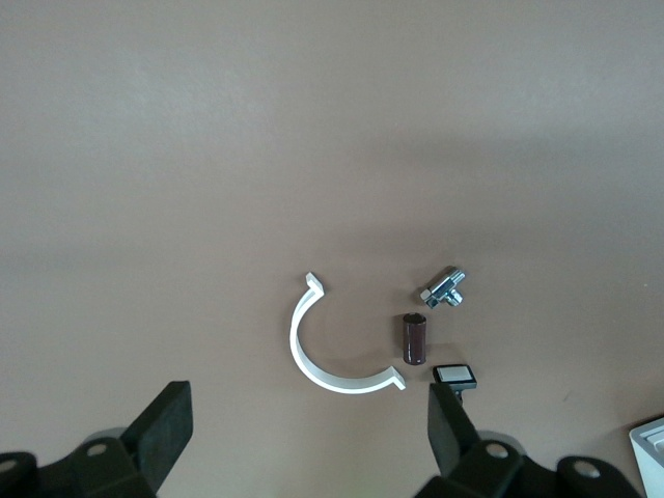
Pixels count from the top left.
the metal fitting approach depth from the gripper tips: 328 mm
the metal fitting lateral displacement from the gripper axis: 146 mm to the right
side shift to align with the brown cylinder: 111 mm to the right
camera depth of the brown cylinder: 506 mm
